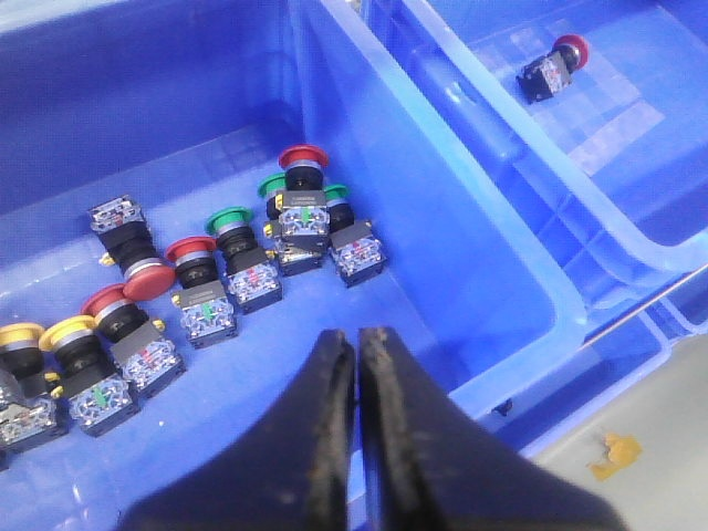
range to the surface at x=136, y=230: 40.8 cm
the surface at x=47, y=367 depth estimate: 37.2 cm
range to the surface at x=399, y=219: 38.5 cm
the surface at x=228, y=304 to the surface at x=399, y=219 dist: 13.7 cm
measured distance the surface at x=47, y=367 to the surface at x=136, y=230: 11.1 cm
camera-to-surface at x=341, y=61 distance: 36.2 cm
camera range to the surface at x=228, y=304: 38.9 cm
